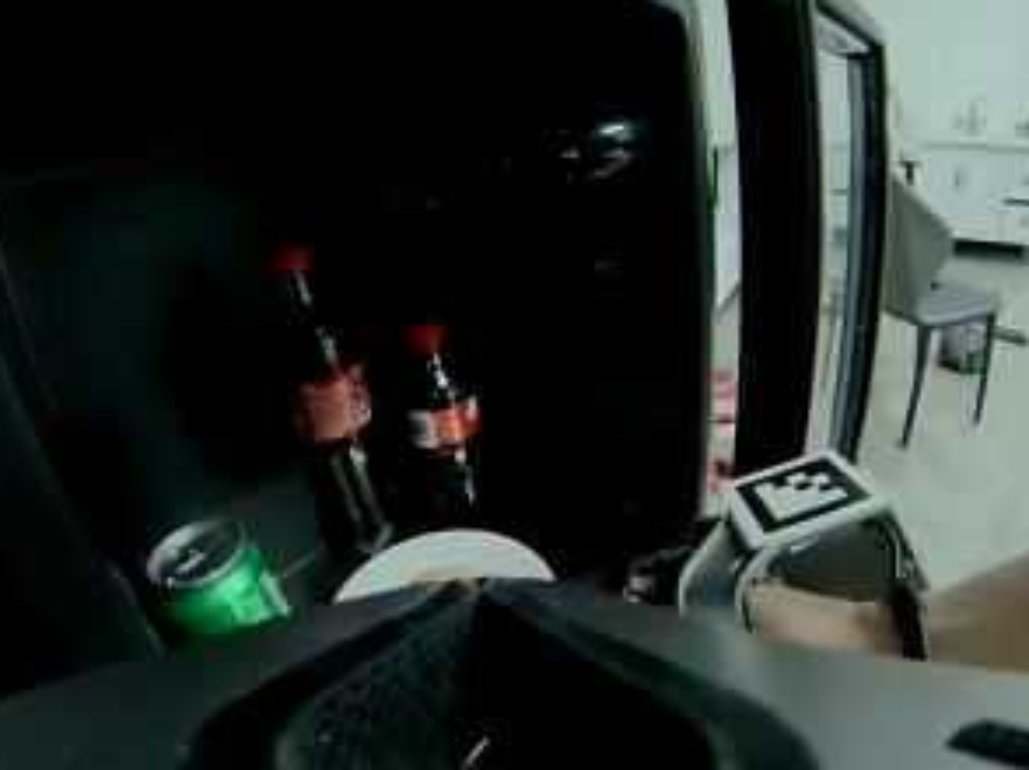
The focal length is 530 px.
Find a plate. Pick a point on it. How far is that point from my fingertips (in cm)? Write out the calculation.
Where the fingertips would meet: at (516, 570), depth: about 11.0 cm
Plate: at (442, 561), depth: about 38.2 cm
Ahead = object depth - fingertip depth = 38.2 - 11.0 = 27.2 cm
Right of the fingertips: about -3.6 cm
Down from the fingertips: about 12.6 cm
Straight-line distance = sqrt(ahead^2 + right^2 + down^2) = sqrt(27.2^2 + (-3.6)^2 + 12.6^2) = 30.2 cm
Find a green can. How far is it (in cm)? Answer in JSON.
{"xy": [204, 575], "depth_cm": 24.9}
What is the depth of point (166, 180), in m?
0.36
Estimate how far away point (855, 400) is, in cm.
57.9
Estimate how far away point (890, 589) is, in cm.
19.0
